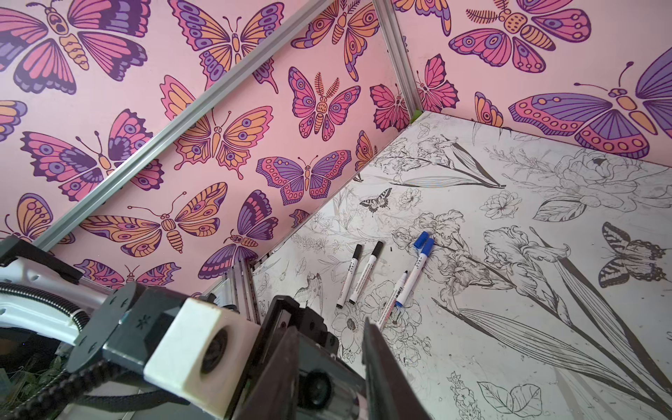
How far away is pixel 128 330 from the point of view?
0.10 m

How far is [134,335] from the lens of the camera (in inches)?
4.02

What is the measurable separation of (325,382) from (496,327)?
0.33 meters

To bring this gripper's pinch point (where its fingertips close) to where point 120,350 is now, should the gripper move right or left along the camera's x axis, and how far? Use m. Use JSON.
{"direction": "left", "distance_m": 0.086}

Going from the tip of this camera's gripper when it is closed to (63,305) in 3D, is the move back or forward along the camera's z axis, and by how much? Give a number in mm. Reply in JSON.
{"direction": "forward", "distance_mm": 152}

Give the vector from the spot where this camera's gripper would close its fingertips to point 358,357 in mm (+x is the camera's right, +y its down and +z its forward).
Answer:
(52, 201, 319)

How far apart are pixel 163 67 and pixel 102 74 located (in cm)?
10.8

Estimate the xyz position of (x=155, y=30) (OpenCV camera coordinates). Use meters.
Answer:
(-0.347, -0.323, 0.470)

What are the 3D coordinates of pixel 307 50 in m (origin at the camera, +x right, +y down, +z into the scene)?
(-0.056, -0.359, 0.589)

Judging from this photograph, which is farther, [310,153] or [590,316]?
[310,153]

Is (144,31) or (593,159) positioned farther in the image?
(144,31)

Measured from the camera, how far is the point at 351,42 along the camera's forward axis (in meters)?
0.62

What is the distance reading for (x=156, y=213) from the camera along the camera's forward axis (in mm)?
608

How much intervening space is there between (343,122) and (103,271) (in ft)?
2.46

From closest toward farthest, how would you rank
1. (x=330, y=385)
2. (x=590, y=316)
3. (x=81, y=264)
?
(x=330, y=385) → (x=590, y=316) → (x=81, y=264)

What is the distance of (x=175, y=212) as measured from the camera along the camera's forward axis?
2.056 feet

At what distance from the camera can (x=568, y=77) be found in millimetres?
393

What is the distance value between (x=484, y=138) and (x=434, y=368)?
1.537ft

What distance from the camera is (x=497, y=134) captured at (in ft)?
1.76

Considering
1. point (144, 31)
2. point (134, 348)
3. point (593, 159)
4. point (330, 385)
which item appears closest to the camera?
point (134, 348)

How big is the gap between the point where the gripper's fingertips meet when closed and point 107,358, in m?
0.09

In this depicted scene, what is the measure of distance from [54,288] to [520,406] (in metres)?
0.55

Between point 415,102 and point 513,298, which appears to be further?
point 415,102

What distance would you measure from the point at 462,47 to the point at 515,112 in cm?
17.6

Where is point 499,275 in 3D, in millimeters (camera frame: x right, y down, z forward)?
(270, 106, 377)

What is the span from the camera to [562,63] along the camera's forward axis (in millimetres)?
388

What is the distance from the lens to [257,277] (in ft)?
2.24
